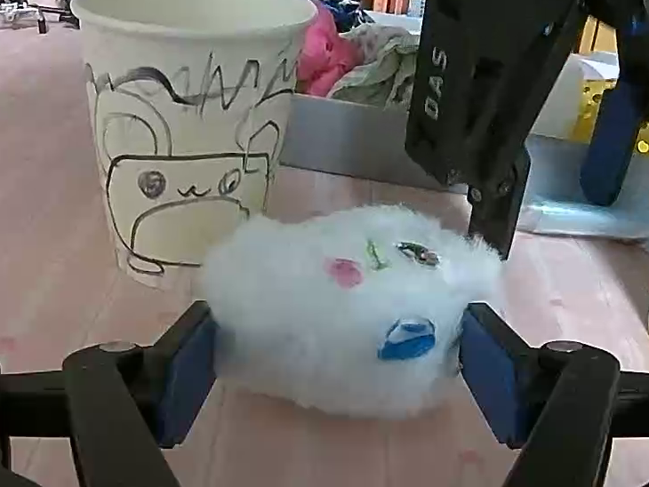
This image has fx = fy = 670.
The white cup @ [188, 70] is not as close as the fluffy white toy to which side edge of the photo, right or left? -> right
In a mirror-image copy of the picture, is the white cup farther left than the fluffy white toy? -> no
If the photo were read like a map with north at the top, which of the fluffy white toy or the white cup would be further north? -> the white cup
